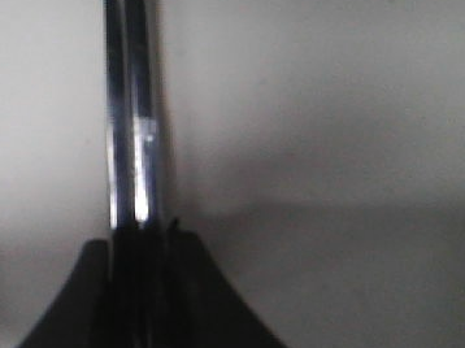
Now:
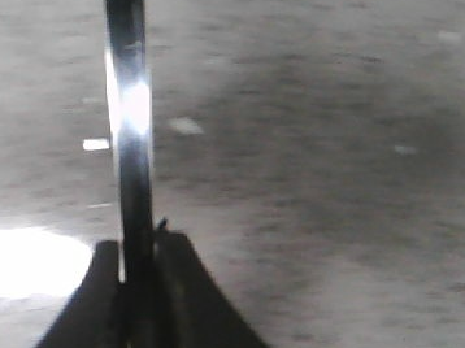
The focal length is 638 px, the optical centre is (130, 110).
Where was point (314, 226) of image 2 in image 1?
out of view
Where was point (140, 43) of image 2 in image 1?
moved
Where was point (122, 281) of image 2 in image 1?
on the gripper
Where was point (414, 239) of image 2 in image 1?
out of view
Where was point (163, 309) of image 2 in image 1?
on the gripper
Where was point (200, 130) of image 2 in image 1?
out of view
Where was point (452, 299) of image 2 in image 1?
out of view
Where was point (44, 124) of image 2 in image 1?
out of view
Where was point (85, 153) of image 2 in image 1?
out of view
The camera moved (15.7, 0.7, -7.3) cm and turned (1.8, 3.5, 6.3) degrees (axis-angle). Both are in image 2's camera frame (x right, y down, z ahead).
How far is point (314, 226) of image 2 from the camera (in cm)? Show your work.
Same point in image 1: out of view, so can't triangulate
Depth by eye ≈ 19.8 cm
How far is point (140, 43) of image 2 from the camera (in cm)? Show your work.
Same point in image 1: it moved, so can't triangulate
Depth by eye ≈ 8.6 cm
